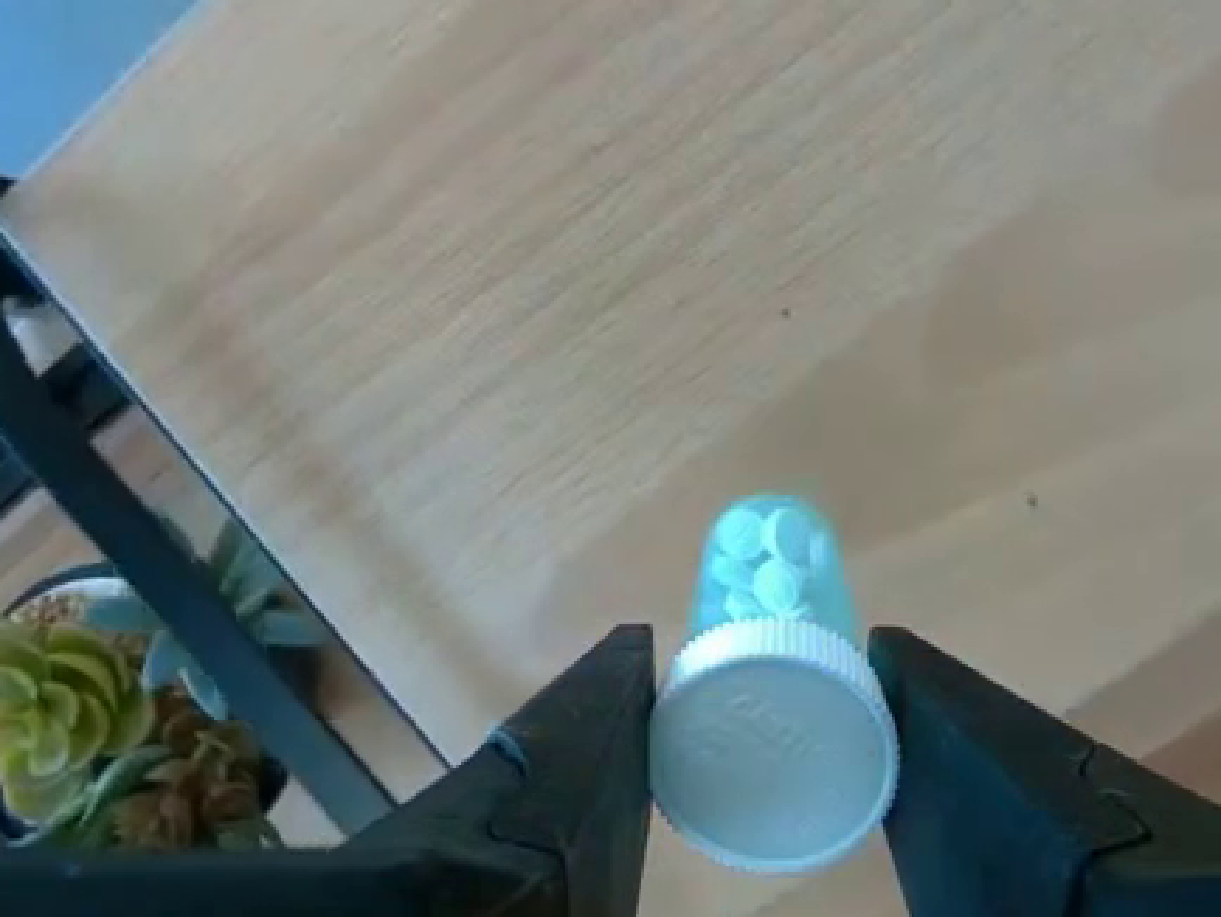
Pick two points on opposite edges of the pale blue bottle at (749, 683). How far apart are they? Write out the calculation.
Actual span ≈ 2.1 cm
Edge pixels: (665, 683), (879, 683)
Span in pixels = 879 - 665 = 214 px
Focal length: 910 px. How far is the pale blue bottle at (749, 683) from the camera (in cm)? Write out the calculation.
Depth = focal length * actual span / span in pixels = 910 * 2.1 / 214 = 8.9 cm
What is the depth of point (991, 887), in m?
0.07
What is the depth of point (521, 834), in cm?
6.0
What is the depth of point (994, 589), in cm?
16.3
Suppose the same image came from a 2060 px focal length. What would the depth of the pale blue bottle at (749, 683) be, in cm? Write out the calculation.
Depth = focal length * actual span / span in pixels = 2060 * 2.1 / 214 = 20.2 cm
